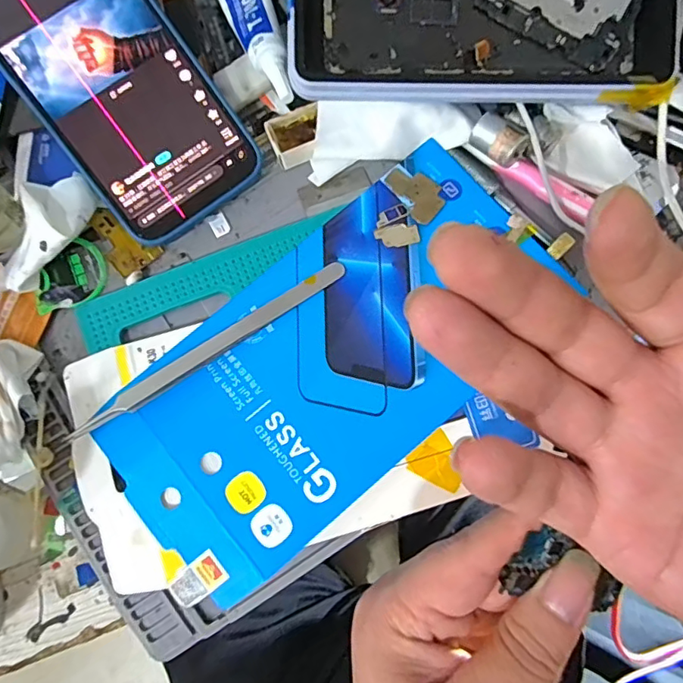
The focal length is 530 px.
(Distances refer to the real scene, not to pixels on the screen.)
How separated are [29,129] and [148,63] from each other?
74mm

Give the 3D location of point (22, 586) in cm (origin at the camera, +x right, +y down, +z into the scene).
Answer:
(-15.6, 12.0, 26.1)

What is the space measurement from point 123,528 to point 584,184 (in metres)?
0.291

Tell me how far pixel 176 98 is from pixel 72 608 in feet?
0.851

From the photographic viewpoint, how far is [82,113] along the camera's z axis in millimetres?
267

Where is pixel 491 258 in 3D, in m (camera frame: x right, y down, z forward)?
(0.033, -0.018, 0.118)

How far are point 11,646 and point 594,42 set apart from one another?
40.7 centimetres

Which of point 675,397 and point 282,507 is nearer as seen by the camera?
point 675,397

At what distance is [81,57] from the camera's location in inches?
10.43

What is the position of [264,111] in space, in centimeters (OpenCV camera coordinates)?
(-4.3, -12.9, 29.8)

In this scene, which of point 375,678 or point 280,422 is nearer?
point 375,678

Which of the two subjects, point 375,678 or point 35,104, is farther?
point 35,104

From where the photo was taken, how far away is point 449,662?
0.181 m

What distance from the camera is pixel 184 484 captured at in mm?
252

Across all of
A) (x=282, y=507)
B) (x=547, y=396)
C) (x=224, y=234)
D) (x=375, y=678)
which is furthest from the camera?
(x=224, y=234)

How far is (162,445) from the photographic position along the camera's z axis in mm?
255

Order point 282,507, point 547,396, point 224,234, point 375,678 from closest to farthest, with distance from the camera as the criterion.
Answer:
point 547,396
point 375,678
point 282,507
point 224,234

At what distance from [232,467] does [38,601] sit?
0.116 m

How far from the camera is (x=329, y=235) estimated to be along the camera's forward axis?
0.274m

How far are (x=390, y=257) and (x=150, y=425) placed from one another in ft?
0.475

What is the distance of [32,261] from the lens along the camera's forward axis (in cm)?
25.8

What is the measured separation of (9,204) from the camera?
0.267 metres

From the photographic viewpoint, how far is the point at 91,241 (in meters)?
0.280
